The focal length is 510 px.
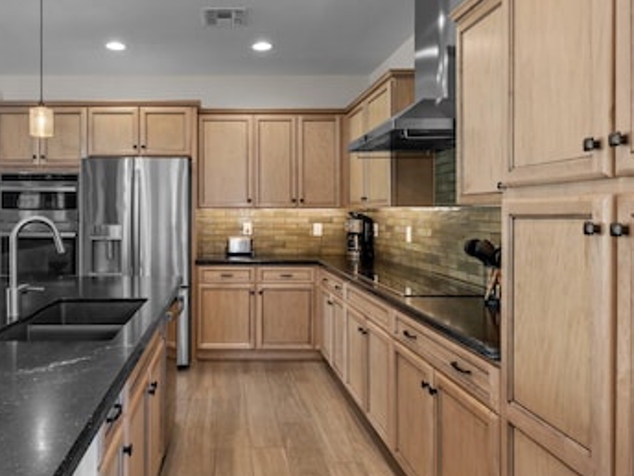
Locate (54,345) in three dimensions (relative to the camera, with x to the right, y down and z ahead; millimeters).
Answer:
(-774, 318, 1386)

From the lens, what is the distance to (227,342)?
4550mm

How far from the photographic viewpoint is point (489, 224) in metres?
3.03

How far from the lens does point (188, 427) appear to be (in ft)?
10.3

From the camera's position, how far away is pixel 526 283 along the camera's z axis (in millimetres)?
1557

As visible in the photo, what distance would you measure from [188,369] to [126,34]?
2794 mm

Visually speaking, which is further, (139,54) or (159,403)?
(139,54)

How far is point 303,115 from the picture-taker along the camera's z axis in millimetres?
4876

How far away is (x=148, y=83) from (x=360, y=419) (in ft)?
12.1

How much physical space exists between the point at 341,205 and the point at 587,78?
12.1ft

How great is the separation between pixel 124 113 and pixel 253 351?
2.47 m

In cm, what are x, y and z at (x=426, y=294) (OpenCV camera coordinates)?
(54, 29, 282)

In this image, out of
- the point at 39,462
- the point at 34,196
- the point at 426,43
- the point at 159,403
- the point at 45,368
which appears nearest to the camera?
the point at 39,462

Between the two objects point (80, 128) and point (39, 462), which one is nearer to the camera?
point (39, 462)

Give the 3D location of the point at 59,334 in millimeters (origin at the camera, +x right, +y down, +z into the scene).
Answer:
(-1086, 409, 1988)

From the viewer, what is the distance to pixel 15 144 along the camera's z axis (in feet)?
13.6

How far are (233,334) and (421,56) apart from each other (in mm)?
2778

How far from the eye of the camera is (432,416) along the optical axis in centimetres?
220

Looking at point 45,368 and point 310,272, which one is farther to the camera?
point 310,272

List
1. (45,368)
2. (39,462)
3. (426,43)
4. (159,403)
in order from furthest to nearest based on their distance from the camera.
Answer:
(426,43) → (159,403) → (45,368) → (39,462)

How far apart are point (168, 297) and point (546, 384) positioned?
1.57m

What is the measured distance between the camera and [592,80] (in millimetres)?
1277

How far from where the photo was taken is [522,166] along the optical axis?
5.15ft
